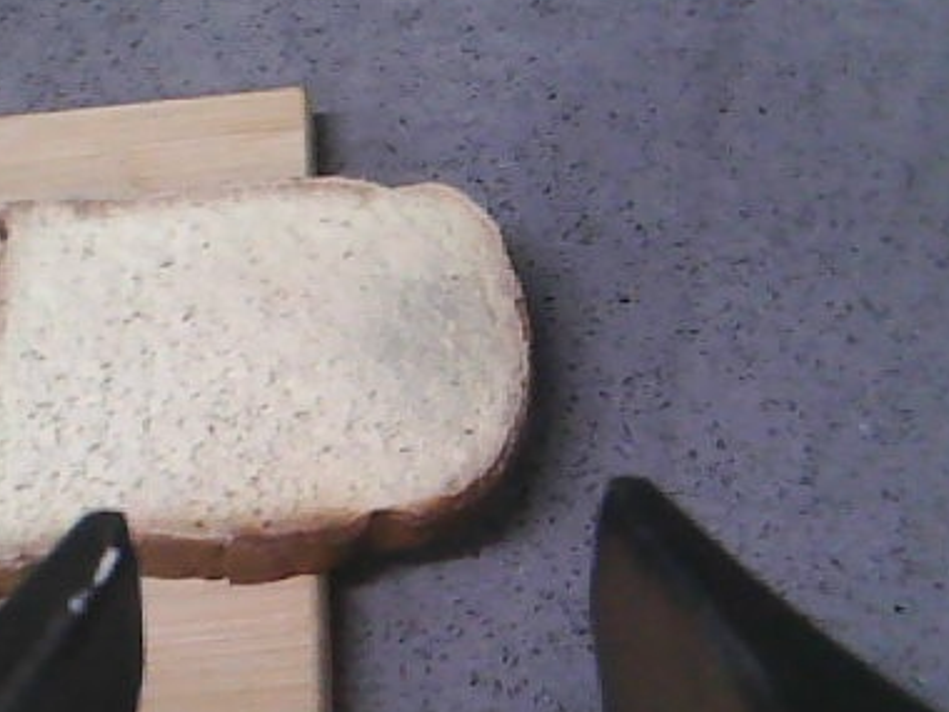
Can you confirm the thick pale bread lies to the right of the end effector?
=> Nope.
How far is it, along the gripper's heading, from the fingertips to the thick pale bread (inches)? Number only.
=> 6.7
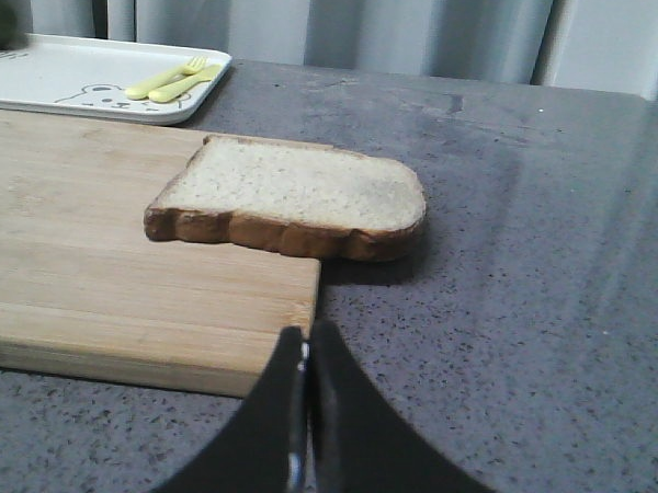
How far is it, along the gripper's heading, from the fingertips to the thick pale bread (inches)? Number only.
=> 6.7
